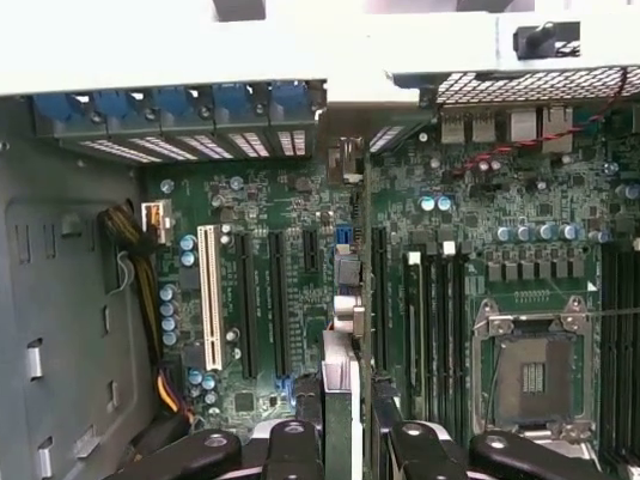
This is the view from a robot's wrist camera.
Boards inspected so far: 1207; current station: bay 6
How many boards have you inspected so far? I have inspected 1207 boards so far.
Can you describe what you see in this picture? I see the inside of an open computer case with a green motherboard, expansion slots, memory slots and a CPU socket, with black gripper fingers along the bottom edge.
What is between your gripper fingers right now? An upright, thin card-like part
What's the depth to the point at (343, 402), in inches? 5.3 inches.
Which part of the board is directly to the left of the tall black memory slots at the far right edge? The CPU socket
